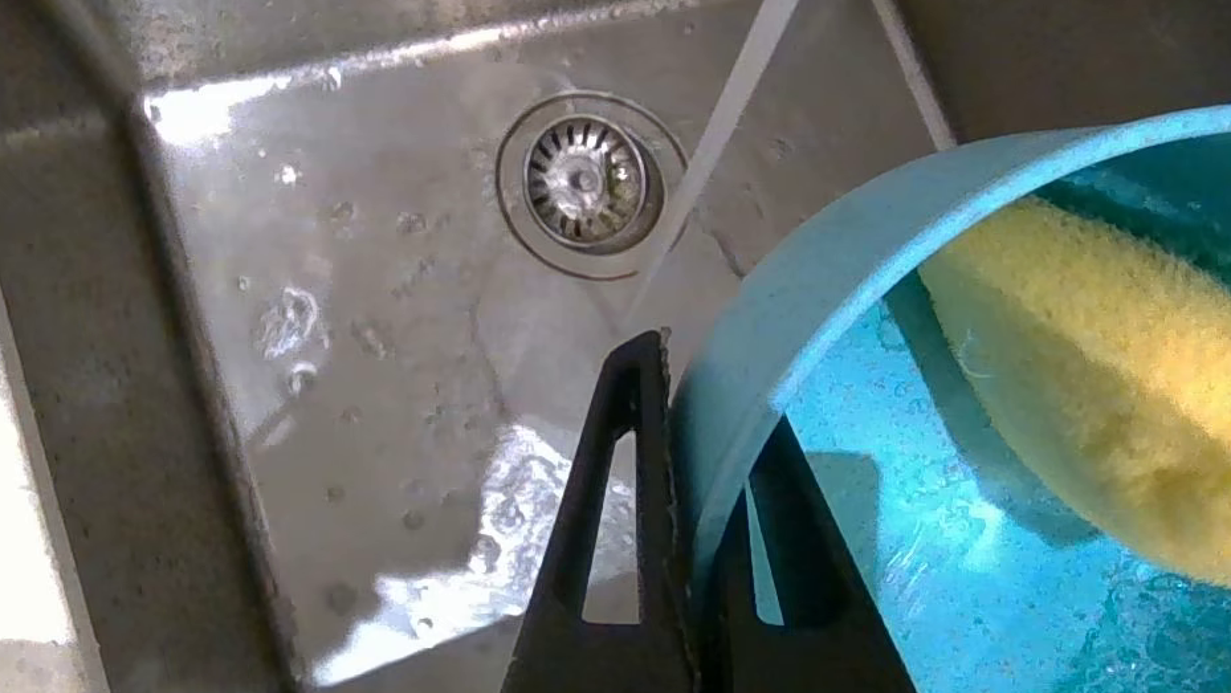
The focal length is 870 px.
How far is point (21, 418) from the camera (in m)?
0.222
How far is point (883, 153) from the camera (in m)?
0.537
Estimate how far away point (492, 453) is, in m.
0.457
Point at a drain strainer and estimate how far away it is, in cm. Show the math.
Location: (590, 155)
Edges: (502, 143), (657, 215)
Size in the image = sqrt((657 - 502)^2 + (215 - 143)^2) = 171 px
Actual size: about 9.8 cm
Depth = focal length * actual size / size in the image = 870 * 9.8 / 171 = 49.9 cm
